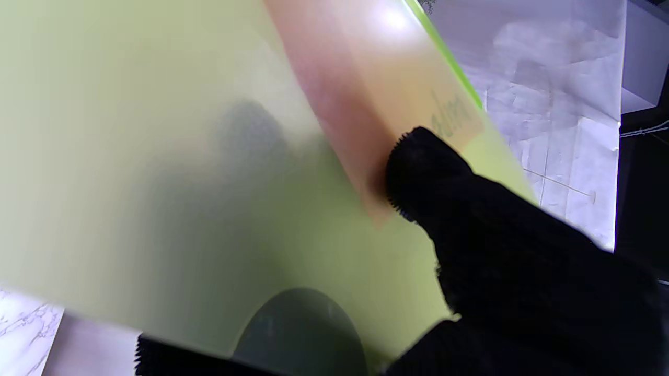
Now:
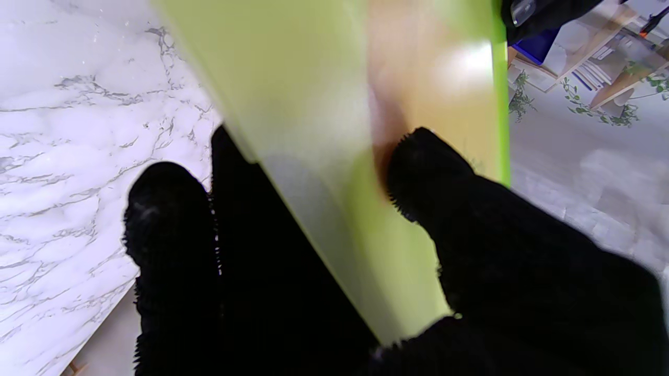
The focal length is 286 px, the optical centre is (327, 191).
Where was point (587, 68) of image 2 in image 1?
out of view
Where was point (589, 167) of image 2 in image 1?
[502, 44]
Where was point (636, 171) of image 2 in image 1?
[545, 37]
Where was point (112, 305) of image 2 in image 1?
[55, 315]
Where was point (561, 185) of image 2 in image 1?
[480, 68]
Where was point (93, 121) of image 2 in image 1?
out of view
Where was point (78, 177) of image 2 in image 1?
out of view
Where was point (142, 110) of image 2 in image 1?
out of view
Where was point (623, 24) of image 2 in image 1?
out of view
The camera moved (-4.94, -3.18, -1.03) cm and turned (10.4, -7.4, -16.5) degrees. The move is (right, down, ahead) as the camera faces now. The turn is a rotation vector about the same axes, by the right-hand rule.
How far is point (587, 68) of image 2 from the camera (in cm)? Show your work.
In image 1: out of view, so can't triangulate
Depth by eye ≈ 80.8 cm
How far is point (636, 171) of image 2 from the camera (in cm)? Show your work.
In image 1: (545, 37)
Lens distortion: too large to triangulate
Depth by eye ≈ 72.6 cm
